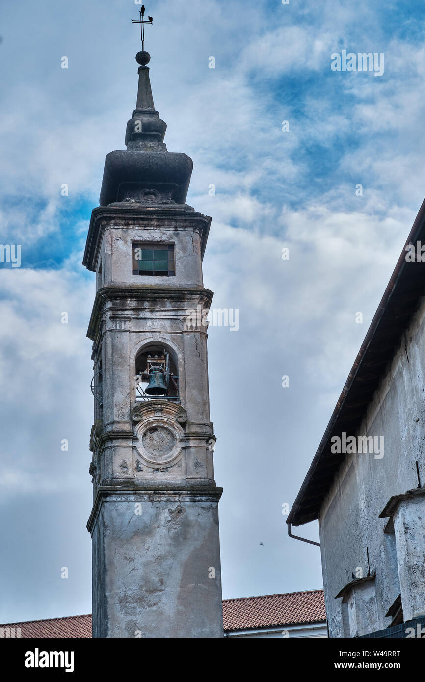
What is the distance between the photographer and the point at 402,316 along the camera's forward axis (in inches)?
483

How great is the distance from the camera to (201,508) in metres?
20.8

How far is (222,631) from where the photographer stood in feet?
66.2

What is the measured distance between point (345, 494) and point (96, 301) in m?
8.13

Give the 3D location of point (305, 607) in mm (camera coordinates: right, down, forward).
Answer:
(3385, 9710, 37906)

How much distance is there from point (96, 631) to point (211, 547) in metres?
2.84

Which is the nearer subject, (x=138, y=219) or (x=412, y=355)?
(x=412, y=355)

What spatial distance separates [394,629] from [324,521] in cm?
947

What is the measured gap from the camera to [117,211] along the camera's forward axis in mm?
23562

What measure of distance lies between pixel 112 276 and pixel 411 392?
11.6m

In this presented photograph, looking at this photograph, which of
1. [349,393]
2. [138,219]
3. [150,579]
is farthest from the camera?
[138,219]

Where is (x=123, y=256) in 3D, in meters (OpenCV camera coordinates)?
(-1.99, -1.88, 23.28)

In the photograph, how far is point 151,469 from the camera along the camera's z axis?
2116 cm

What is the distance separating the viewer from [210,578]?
20.2 metres

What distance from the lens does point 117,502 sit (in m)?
20.6

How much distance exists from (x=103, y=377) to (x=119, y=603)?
497 centimetres

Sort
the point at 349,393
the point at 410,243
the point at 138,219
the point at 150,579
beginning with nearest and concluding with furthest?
the point at 410,243, the point at 349,393, the point at 150,579, the point at 138,219

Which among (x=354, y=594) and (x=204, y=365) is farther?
(x=204, y=365)

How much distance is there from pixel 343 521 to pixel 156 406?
5.48 meters

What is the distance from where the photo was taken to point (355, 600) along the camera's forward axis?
15.3 meters

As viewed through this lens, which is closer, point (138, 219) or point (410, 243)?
point (410, 243)

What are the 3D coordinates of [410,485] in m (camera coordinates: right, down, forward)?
(2.39, 1.75, 12.58)

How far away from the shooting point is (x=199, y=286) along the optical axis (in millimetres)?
22922
